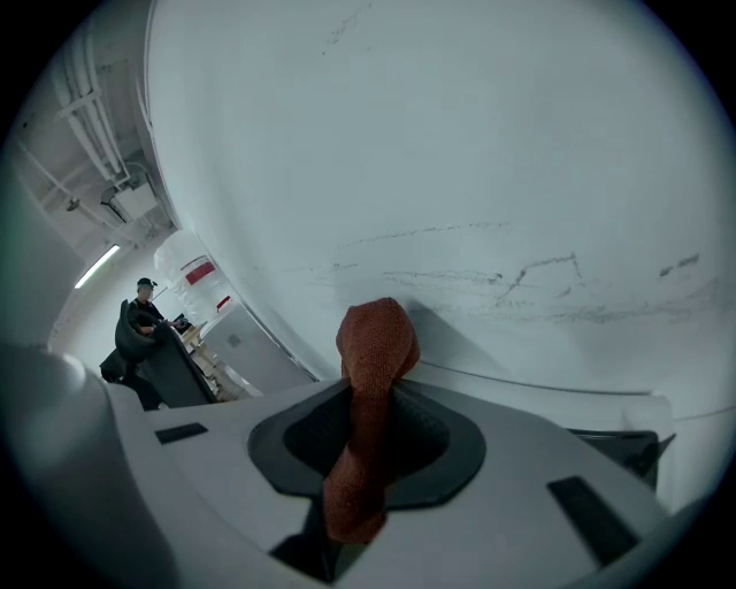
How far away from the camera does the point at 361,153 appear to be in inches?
2.75

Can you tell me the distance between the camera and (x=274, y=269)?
0.767ft

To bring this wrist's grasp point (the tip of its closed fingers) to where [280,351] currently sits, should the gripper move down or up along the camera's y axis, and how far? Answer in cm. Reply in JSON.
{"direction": "down", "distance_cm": 30.4}

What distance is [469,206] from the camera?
0.198 feet

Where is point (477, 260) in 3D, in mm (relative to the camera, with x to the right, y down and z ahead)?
(50, -15, 72)

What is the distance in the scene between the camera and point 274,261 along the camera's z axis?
0.708 feet

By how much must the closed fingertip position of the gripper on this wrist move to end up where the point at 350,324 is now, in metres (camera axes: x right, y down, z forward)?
(-0.005, -0.033, 0.004)

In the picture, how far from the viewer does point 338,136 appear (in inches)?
2.71

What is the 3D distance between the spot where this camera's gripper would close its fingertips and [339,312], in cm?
9.3

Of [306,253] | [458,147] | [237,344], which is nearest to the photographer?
[458,147]

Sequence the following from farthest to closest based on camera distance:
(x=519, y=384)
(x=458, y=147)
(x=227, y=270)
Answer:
1. (x=227, y=270)
2. (x=519, y=384)
3. (x=458, y=147)

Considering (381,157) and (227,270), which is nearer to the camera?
(381,157)

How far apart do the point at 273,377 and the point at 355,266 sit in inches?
44.81

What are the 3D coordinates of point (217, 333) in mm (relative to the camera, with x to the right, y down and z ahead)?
(-796, 209, 734)

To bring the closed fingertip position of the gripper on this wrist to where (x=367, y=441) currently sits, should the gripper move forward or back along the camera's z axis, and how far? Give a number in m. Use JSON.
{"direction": "back", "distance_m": 0.027}

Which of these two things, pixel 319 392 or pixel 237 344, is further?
pixel 237 344

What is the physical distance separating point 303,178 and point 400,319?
113mm

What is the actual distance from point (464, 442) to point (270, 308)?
50.5 centimetres

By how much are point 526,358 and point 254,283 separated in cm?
48.7

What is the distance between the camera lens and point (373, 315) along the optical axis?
0.11 meters

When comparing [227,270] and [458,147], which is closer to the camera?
[458,147]

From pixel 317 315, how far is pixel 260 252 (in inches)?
4.99

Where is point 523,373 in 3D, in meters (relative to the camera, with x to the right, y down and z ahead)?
(0.109, 0.056, 0.092)

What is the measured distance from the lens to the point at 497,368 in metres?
0.10

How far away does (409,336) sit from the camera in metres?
0.11

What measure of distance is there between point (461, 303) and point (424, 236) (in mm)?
44

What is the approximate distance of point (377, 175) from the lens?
73 millimetres
